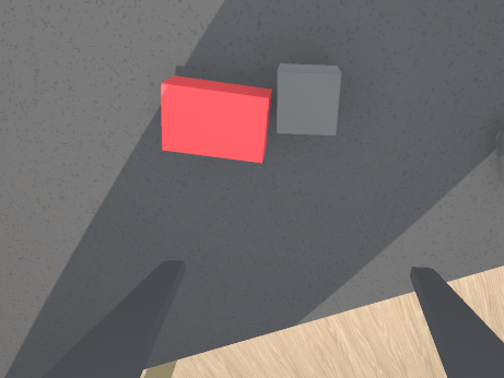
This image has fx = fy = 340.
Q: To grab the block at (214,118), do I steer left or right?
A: Looks like left.
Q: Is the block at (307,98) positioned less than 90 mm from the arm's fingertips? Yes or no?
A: No.
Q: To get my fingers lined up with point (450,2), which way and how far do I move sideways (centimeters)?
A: 8.5 cm to the right.
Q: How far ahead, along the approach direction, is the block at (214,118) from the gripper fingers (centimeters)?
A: Around 11.8 cm to go.
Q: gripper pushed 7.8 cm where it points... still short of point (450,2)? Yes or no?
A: Yes.
